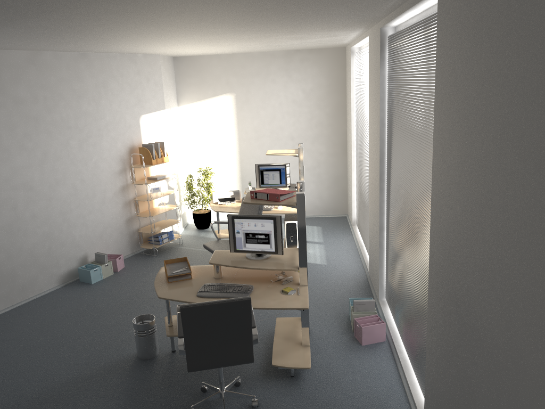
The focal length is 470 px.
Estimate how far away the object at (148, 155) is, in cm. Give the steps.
Endpoints: (138, 147), (157, 164)
Actual size ≈ 37.8 cm
Apparent size = √((157 − 138)² + (164 − 147)²) = 25 px
Depth = focal length × actual size / apparent size = 470 × 37.8 / 25 = 710.6 cm
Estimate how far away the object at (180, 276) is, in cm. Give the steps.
Endpoints: (167, 279), (191, 275)
Actual size ≈ 23.5 cm
Apparent size = √((191 − 167)² + (279 − 275)²) = 24 px
Depth = focal length × actual size / apparent size = 470 × 23.5 / 24 = 460.2 cm
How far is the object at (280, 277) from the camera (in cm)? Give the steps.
Endpoints: (271, 281), (285, 274)
Actual size ≈ 14.7 cm
Apparent size = √((285 − 271)² + (281 − 274)²) = 16 px
Depth = focal length × actual size / apparent size = 470 × 14.7 / 16 = 431.8 cm
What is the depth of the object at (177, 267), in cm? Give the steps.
Endpoints: (164, 269), (190, 266)
Actual size ≈ 24.4 cm
Apparent size = √((190 − 164)² + (269 − 266)²) = 26 px
Depth = focal length × actual size / apparent size = 470 × 24.4 / 26 = 441.1 cm
